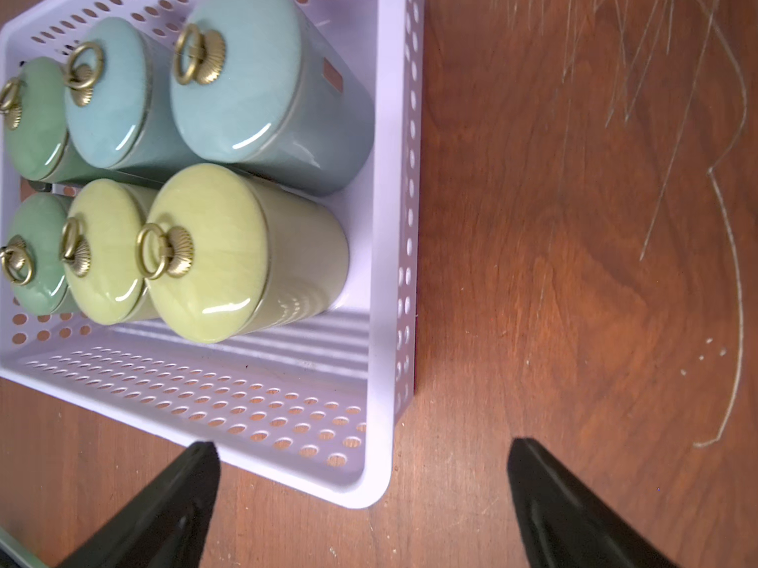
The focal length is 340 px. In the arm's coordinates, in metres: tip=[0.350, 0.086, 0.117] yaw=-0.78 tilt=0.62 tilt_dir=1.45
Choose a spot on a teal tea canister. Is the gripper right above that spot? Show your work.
Teal tea canister: at (123, 131)
Spot straight below the gripper: (397, 427)
Error right in the image: about -0.155 m
Error up in the image: about 0.121 m
Image right, in the arm's axes = (cos(yaw), sin(yaw)) = (cos(-0.78), sin(-0.78)) = (0.711, -0.703)
Image up, in the arm's axes = (-sin(yaw), cos(yaw)) = (0.703, 0.711)
Move = error right * image right + error up * image up = -0.155 * (0.711, -0.703) + 0.121 * (0.703, 0.711) = (-0.025, 0.195) m
Goal = tip + move = (0.350, 0.086) + (-0.025, 0.195) = (0.325, 0.281) m
Distance to move = sqrt((-0.025)^2 + 0.195^2) = 0.197 m
Lined up (within 0.02 m)? 0.197 >= 0.02, so no
